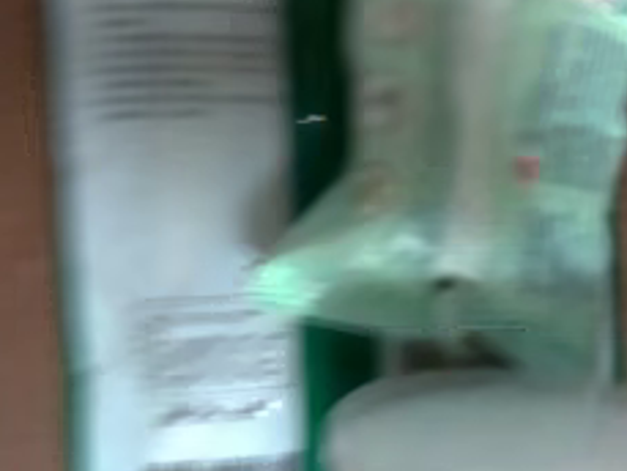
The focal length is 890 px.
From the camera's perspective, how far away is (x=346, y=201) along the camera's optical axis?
19.3 cm

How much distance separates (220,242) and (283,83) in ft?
0.132

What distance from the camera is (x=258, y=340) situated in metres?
0.218

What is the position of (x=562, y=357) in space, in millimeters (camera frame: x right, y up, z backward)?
(61, -30, -211)

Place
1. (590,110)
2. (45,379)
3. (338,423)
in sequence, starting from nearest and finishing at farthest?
(338,423) < (590,110) < (45,379)

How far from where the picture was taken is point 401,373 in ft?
0.708

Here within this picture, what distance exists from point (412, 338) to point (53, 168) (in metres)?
0.095

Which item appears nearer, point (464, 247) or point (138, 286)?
point (464, 247)

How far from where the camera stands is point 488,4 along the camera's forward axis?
201mm

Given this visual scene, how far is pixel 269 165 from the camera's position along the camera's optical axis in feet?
0.721

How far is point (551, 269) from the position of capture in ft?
0.667

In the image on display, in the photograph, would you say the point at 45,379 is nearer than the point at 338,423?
No

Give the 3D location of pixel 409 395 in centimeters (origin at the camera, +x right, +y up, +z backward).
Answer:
(2.1, -3.5, -19.5)

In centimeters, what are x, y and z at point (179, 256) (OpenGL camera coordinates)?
(-2.9, -0.5, -22.1)

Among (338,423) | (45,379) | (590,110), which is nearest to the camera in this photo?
(338,423)

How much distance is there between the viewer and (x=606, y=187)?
0.210 m

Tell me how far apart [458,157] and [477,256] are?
0.072ft

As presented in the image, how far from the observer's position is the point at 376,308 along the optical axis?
200 mm

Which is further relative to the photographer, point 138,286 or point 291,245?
point 138,286

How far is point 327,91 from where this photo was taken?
220 mm

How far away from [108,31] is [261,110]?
0.127 ft

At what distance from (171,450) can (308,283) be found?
55mm

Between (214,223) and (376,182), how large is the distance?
0.047m
